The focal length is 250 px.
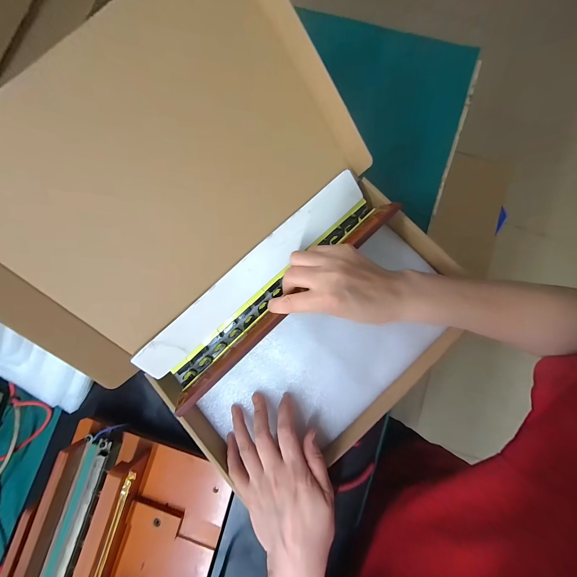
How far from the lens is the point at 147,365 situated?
0.274 metres

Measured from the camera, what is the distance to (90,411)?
0.325 m

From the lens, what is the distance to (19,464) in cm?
32.0

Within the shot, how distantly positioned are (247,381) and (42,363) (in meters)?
0.238

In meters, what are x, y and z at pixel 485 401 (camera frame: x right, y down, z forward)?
(0.514, 0.294, 0.640)

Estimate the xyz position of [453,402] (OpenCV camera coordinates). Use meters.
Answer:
(0.488, 0.336, 0.725)

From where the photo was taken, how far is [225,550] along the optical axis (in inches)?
11.68

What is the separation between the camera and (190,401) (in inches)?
10.01

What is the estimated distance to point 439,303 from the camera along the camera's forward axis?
23.6 centimetres

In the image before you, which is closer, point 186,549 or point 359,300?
point 359,300

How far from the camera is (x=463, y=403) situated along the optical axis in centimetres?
69.7

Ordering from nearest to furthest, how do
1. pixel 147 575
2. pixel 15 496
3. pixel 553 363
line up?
1. pixel 553 363
2. pixel 147 575
3. pixel 15 496

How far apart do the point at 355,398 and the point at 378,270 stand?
0.161m

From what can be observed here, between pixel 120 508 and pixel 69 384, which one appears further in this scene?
pixel 69 384

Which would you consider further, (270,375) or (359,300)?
(270,375)

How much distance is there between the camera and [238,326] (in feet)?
1.012

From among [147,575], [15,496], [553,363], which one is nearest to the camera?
[553,363]

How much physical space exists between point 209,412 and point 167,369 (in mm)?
75

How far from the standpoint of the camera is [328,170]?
315 millimetres

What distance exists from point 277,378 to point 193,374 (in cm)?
10.0

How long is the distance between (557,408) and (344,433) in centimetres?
19.3

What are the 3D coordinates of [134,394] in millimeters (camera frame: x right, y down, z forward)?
(-204, 141, 325)

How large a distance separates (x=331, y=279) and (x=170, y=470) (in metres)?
0.322
